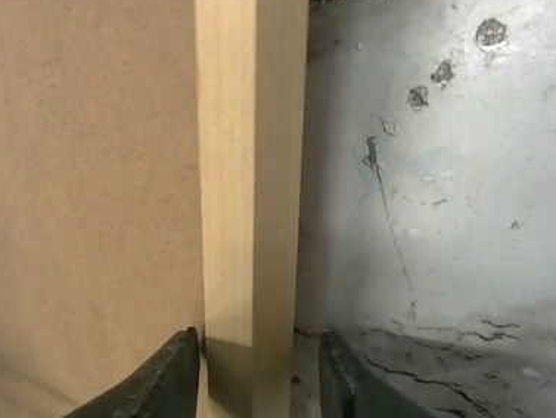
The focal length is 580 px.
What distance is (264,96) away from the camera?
11.9 centimetres

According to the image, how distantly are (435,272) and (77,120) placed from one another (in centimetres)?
11.7

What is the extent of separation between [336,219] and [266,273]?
25 mm

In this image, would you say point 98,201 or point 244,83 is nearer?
point 244,83

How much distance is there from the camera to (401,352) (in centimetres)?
13.7

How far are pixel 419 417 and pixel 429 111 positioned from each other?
6.5 cm

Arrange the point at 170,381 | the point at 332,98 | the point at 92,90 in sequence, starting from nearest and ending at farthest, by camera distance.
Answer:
the point at 170,381, the point at 332,98, the point at 92,90

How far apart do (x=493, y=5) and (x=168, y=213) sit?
3.71 inches

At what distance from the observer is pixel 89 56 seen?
170 millimetres

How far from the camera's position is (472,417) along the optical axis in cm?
12.8

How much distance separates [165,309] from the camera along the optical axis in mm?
171

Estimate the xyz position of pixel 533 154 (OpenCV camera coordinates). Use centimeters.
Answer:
(4.9, -1.0, 11.2)

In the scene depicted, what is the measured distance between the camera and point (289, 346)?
0.140 metres

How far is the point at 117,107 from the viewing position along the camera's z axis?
166mm

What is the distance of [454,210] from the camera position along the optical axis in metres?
0.124

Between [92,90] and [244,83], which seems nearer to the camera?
[244,83]

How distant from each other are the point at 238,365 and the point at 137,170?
0.210 feet

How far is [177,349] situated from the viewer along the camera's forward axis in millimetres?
128

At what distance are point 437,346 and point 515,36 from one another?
0.067m

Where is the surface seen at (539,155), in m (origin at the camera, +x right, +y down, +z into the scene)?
(0.050, -0.010, 0.111)

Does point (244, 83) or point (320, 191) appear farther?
point (320, 191)

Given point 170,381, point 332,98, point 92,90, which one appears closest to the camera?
point 170,381

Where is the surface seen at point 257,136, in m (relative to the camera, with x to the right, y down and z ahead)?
(-0.004, -0.014, 0.120)
